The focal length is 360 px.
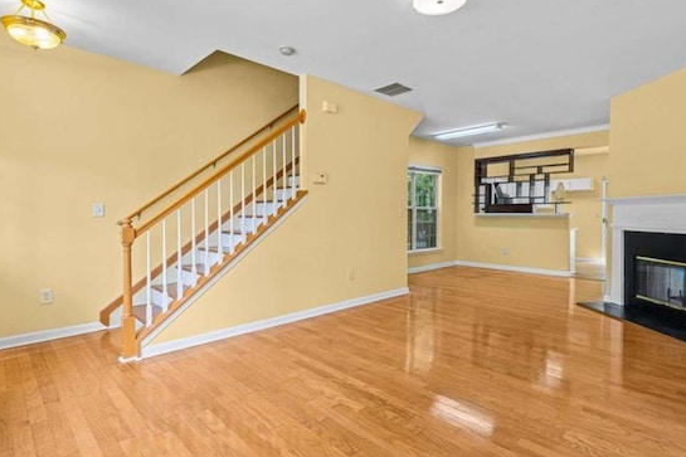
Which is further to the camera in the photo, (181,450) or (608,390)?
(608,390)

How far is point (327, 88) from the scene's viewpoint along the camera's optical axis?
404cm

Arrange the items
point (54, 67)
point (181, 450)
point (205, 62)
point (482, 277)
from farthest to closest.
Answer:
point (482, 277) > point (205, 62) > point (54, 67) > point (181, 450)

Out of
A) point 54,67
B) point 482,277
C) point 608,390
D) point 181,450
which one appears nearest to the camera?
point 181,450

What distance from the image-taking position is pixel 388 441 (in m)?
1.78

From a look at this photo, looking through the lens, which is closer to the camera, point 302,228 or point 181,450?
point 181,450

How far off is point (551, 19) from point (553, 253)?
4821mm

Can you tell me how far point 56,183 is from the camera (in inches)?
128

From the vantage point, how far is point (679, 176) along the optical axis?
11.7 feet

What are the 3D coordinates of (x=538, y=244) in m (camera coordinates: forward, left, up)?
(6.57, -3.64, -0.30)

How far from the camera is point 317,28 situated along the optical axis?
284 centimetres

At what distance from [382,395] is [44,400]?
206cm

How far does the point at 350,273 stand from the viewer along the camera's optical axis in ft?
14.4

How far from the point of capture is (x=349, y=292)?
4380 mm

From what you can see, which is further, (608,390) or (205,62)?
(205,62)

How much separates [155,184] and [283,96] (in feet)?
6.99

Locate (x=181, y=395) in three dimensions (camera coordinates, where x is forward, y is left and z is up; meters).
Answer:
(2.24, 1.00, -1.04)

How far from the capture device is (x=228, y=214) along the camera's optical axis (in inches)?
169

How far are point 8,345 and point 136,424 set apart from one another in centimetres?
206

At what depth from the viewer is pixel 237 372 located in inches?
101

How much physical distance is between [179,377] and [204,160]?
8.14ft

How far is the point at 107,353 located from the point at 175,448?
1.62 m

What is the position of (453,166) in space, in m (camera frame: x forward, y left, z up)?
(7.50, -2.36, 1.32)
